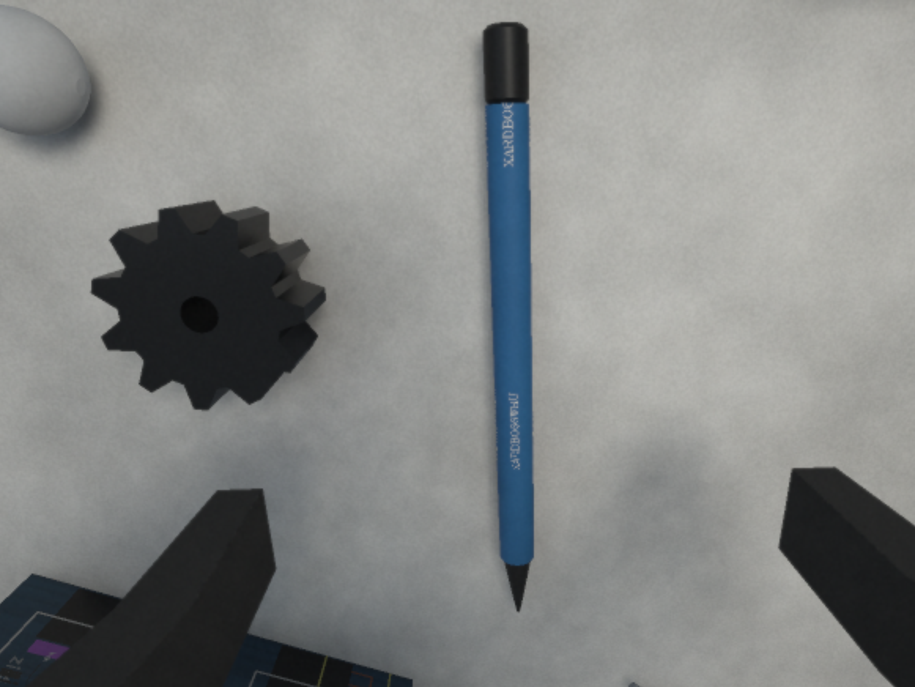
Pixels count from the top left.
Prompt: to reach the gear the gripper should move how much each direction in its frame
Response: 6.0 centimetres left, 3.7 centimetres up, 3.4 centimetres forward

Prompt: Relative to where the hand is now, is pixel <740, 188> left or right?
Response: Right

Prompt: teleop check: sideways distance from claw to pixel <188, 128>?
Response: 7.2 centimetres left

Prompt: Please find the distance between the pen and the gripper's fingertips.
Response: ~5.5 centimetres

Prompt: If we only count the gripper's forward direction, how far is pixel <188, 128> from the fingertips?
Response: ~5.4 centimetres

